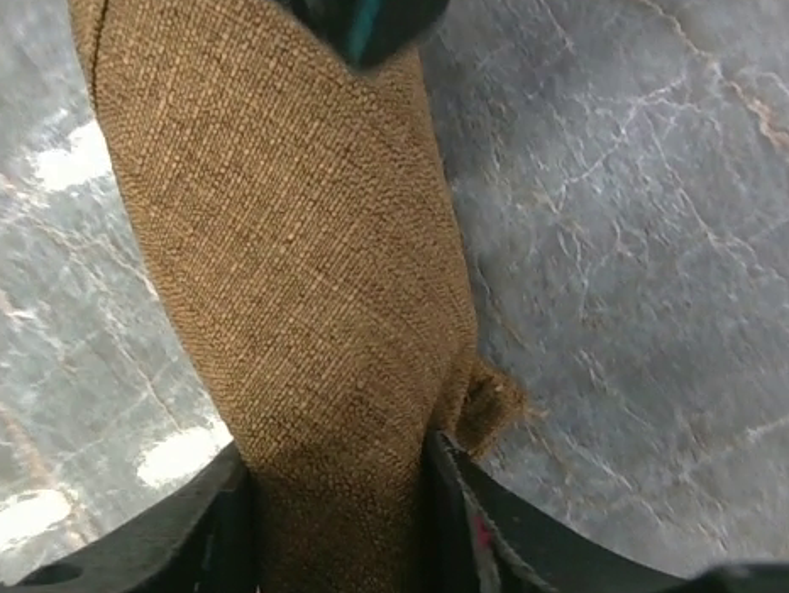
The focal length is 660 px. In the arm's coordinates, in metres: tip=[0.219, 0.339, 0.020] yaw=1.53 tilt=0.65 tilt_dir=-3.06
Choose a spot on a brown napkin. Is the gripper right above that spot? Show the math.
Brown napkin: at (285, 193)
Where the gripper would land: (343, 448)
Gap right in the image ~ -0.007 m
Gap up in the image ~ 0.055 m
Image right, in the arm's axes = (cos(yaw), sin(yaw)) = (cos(1.53), sin(1.53)) = (0.041, 0.999)
Image up, in the arm's axes = (-sin(yaw), cos(yaw)) = (-0.999, 0.041)
Move = gap right * image right + gap up * image up = -0.007 * (0.041, 0.999) + 0.055 * (-0.999, 0.041) = (-0.055, -0.005) m
Target = tip + move = (0.219, 0.339) + (-0.055, -0.005) = (0.164, 0.334) m
Length of the move = sqrt((-0.055)**2 + (-0.005)**2) = 0.055 m
Lined up (within 0.02 m)? 0.055 >= 0.02, so no
